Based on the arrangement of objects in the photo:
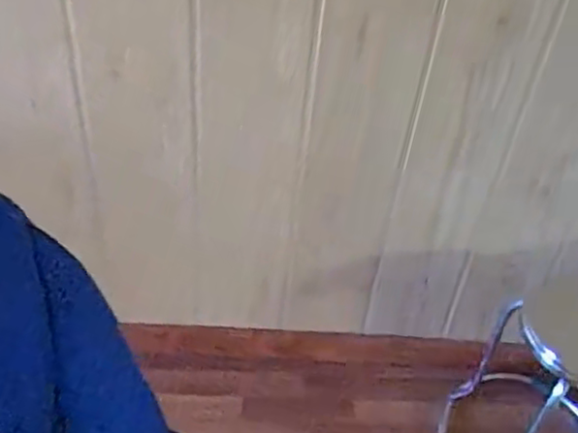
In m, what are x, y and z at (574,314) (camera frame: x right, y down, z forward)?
(0.617, 0.212, 1.416)

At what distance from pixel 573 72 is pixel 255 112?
57.5 centimetres

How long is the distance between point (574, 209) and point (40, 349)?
1.270m

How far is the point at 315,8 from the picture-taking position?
103.1 centimetres

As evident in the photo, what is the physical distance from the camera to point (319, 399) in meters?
1.522

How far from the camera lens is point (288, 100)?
1242 mm

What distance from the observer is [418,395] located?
1506 millimetres

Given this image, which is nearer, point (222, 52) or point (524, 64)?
point (524, 64)

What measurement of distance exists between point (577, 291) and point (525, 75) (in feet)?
1.733

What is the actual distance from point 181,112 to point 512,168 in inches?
25.30

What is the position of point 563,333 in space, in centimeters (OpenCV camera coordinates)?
(60.4, 25.8, 143.9)

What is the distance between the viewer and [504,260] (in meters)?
1.414

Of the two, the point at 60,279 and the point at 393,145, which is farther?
the point at 393,145

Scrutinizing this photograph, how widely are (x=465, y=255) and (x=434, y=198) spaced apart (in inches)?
6.24

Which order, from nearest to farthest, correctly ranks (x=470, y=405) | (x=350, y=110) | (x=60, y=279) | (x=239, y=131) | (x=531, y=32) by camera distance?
(x=60, y=279) → (x=531, y=32) → (x=350, y=110) → (x=239, y=131) → (x=470, y=405)

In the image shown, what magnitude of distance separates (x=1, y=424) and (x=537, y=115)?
1126 mm

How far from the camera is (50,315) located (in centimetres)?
21.7

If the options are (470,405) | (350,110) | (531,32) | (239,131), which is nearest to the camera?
(531,32)

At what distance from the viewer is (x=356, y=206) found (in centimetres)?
139.1

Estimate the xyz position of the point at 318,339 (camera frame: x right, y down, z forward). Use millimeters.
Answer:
(70, 289, 1557)

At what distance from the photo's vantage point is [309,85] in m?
1.195

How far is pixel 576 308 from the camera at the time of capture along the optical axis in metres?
1.411

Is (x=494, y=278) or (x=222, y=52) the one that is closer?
(x=222, y=52)
